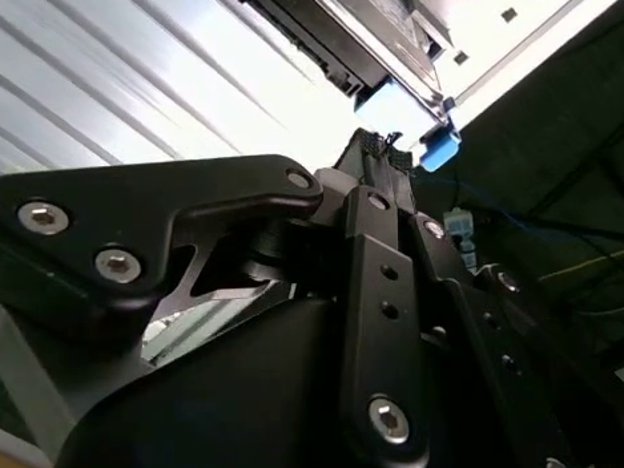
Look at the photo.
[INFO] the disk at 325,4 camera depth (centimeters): 18.5
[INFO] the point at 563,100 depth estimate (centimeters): 115.6
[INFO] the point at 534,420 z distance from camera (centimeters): 7.5
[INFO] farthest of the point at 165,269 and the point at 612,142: point at 612,142
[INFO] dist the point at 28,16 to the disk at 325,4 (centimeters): 26.5
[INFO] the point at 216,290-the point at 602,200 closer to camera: point at 216,290
